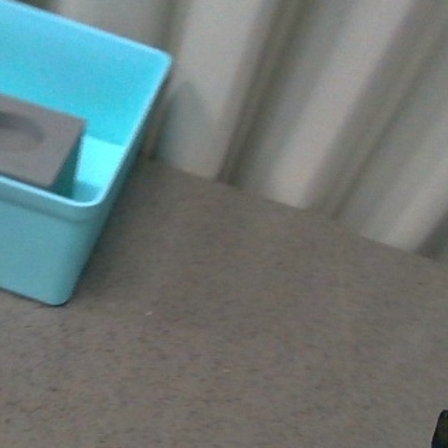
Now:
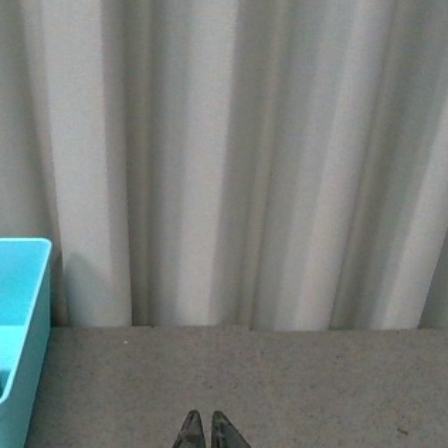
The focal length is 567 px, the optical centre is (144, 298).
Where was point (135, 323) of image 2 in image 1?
[220, 180]
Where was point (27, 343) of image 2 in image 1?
[125, 156]
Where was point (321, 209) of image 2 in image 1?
out of view
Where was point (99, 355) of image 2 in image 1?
[179, 198]
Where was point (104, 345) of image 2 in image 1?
[185, 190]
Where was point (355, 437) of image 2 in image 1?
[415, 366]
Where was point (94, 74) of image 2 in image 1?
out of view
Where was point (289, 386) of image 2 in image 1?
[363, 295]
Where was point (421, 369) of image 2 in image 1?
out of view
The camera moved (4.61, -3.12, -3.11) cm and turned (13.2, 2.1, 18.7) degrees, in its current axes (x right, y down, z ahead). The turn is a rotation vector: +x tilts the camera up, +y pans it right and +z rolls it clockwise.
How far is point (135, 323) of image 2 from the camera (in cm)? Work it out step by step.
In image 1: (220, 180)
Lens distortion: small
Without the rotation = (220, 180) rotated by (-13.2, -2.1, -18.7) degrees = (178, 296)
Disparity in x = 178 - 135 = 43 px
Pixels from centre = 178 - 144 = 34 px
Depth = (focal length * move right - pixels from centre * move ahead) / disparity = (567 * 4.61 - 34 * (-3.11)) / 43 = (2613.87 - (-105.74)) / 43 = 2719.61 / 43 = 63.2 cm
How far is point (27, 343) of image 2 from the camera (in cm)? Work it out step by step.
In image 1: (125, 156)
Lens distortion: small
Without the rotation = (125, 156) rotated by (-13.2, -2.1, -18.7) degrees = (83, 303)
Disparity in x = 83 - 27 = 56 px
Pixels from centre = 83 - 144 = -61 px
Depth = (focal length * move right - pixels from centre * move ahead) / disparity = (567 * 4.61 - (-61) * (-3.11)) / 56 = (2613.87 - 189.71) / 56 = 2424.16 / 56 = 43.3 cm
